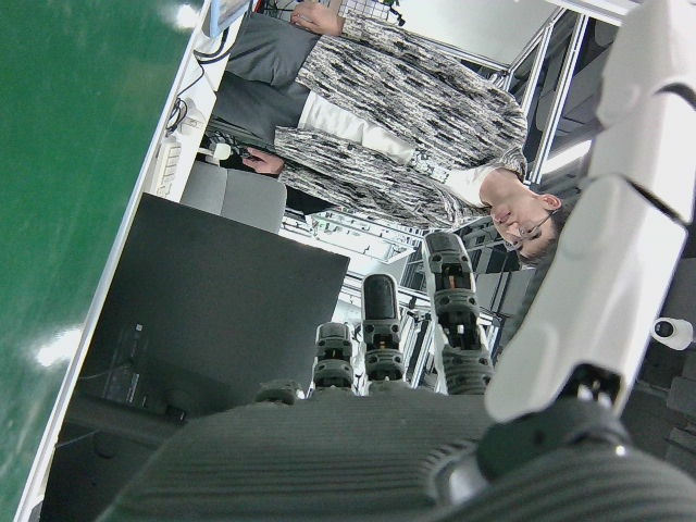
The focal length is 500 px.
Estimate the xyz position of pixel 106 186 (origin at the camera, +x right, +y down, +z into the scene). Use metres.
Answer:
(-0.119, -0.038, 0.246)

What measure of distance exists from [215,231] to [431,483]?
610mm

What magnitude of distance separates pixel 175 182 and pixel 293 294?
634 millimetres

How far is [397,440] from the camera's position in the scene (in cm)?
11.8

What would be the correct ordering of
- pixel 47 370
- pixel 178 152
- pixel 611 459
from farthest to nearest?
pixel 178 152, pixel 47 370, pixel 611 459

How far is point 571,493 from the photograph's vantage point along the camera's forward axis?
0.08 metres

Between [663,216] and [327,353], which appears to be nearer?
[663,216]

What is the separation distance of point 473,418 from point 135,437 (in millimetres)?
560

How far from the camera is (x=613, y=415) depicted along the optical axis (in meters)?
0.10

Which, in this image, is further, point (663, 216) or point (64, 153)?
point (64, 153)

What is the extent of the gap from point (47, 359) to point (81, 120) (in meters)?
0.12

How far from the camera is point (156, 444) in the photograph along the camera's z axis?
592mm

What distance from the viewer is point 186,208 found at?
0.68m

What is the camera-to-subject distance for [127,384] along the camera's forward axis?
68.1cm

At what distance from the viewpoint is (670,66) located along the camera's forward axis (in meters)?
0.11

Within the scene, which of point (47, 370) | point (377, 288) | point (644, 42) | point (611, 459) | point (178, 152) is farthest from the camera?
point (178, 152)

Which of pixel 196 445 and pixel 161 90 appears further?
pixel 161 90

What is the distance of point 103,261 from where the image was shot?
268 mm

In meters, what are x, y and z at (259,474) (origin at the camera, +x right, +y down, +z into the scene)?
(-0.019, 0.045, 0.107)

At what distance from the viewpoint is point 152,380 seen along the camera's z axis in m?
0.68

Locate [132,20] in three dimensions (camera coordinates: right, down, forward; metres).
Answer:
(-0.096, -0.109, 0.223)
